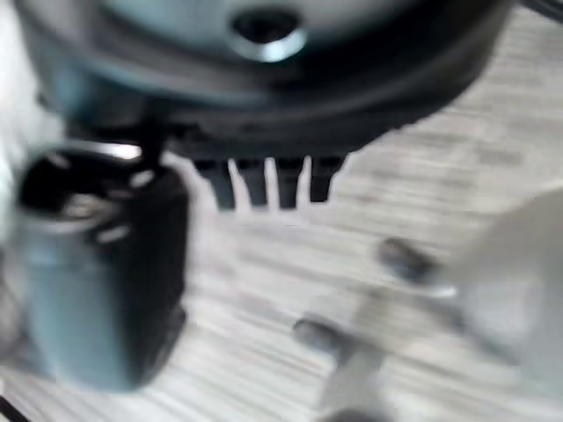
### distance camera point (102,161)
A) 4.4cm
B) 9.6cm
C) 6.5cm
C) 6.5cm

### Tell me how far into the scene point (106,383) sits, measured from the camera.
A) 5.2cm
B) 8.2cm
B) 8.2cm

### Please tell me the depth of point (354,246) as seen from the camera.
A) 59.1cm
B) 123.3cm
A) 59.1cm

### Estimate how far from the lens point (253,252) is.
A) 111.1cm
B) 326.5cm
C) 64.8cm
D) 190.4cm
C) 64.8cm

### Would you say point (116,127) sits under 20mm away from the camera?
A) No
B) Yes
A) No

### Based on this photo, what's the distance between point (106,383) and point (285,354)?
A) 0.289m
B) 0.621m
B) 0.621m

